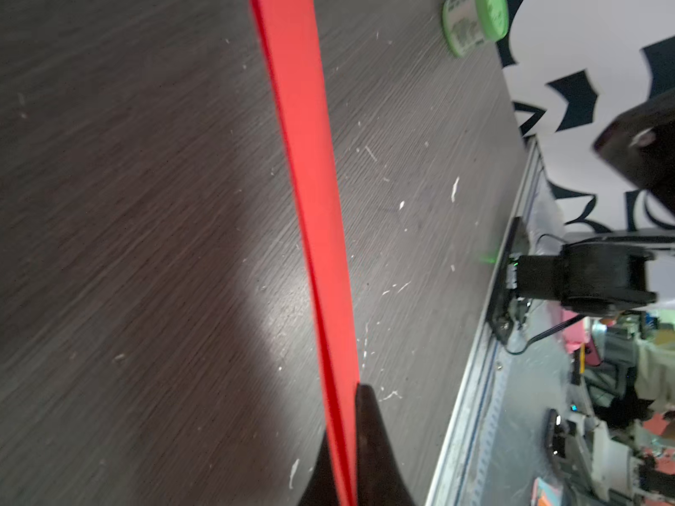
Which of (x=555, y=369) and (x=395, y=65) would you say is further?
(x=555, y=369)

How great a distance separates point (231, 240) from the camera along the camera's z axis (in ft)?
0.532

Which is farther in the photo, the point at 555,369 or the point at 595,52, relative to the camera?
the point at 555,369

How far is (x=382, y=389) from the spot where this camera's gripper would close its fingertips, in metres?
0.166

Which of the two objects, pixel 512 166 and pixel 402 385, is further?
pixel 512 166

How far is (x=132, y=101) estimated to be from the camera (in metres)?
0.132

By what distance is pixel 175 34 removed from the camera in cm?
14.3

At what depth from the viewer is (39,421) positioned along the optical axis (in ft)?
0.374

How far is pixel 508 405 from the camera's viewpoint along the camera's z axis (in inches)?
17.18

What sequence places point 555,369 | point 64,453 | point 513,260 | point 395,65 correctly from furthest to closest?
1. point 555,369
2. point 513,260
3. point 395,65
4. point 64,453

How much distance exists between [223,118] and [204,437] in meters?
0.161

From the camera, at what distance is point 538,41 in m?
0.473

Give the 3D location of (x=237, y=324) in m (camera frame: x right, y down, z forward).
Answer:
(-0.056, 0.038, 0.164)

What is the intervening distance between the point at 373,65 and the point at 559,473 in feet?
2.953

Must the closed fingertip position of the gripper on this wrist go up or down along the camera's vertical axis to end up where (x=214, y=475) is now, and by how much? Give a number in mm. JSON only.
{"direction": "down", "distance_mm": 63}

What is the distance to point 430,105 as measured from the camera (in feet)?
0.992

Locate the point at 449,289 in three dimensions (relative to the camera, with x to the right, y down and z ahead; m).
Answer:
(0.131, 0.039, 0.327)

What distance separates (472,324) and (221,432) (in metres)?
0.318

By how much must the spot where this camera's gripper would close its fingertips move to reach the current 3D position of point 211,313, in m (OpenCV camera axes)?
(-0.071, -0.017, 0.058)

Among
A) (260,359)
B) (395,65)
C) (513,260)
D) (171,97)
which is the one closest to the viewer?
(171,97)

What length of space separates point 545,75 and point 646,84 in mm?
150

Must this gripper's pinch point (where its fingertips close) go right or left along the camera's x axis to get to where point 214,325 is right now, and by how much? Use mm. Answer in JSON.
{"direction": "left", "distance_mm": 70}

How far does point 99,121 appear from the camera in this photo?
0.125 meters

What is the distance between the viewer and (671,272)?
0.299 metres

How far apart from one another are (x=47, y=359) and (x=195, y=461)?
80mm

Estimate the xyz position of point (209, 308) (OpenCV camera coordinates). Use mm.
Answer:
(-68, 28, 154)
